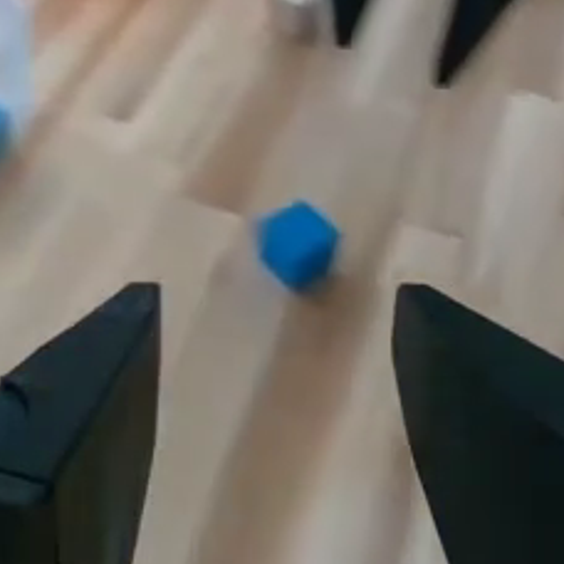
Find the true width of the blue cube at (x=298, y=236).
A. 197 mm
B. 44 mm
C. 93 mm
B
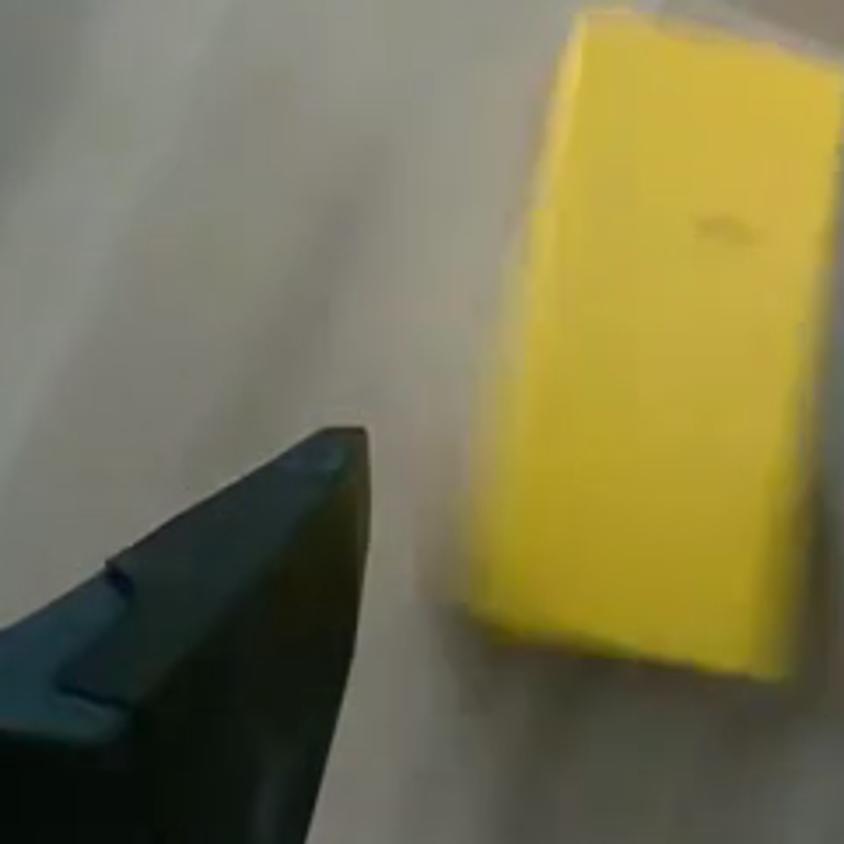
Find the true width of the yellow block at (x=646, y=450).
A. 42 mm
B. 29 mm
B
